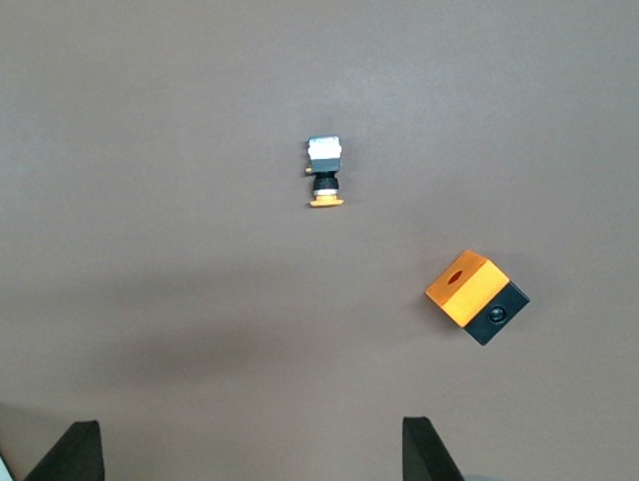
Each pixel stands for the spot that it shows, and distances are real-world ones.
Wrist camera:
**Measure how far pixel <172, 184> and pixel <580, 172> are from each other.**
47.6 centimetres.

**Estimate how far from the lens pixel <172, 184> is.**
59.4 centimetres.

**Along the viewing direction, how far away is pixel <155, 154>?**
58.9 centimetres.

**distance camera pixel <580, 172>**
61.2 centimetres.

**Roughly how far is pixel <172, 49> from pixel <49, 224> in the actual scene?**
25.4 centimetres.

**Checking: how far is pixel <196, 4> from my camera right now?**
56.8 centimetres.

